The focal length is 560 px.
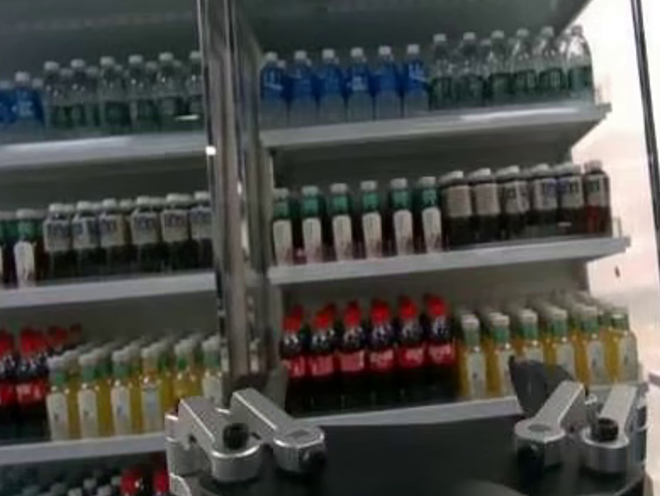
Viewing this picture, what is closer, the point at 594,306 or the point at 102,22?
the point at 594,306

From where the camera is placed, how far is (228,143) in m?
1.242

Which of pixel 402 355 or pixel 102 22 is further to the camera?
pixel 102 22

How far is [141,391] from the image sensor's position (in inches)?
52.88

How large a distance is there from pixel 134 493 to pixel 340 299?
2.274 feet

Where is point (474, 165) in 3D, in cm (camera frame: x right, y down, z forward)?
(43.4, -24.6, 165.1)

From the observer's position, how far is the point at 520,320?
51.32 inches

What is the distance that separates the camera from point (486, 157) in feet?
5.371

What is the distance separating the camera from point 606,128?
68.24 inches

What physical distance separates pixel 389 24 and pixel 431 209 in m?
0.622

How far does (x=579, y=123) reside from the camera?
137.9cm

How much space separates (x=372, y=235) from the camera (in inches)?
53.33

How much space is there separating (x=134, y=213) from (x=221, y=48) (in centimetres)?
44.2

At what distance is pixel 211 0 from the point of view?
4.153 ft

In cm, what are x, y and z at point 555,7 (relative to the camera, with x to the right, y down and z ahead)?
(62.9, -66.9, 151.0)

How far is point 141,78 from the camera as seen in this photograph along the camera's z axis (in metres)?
1.447

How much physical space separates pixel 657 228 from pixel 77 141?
1.361 metres

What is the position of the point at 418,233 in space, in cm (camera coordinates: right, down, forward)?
(21.9, -3.5, 136.8)

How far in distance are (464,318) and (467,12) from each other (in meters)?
0.846

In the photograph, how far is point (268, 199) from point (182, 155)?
0.236m

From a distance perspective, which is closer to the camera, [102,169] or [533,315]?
[533,315]
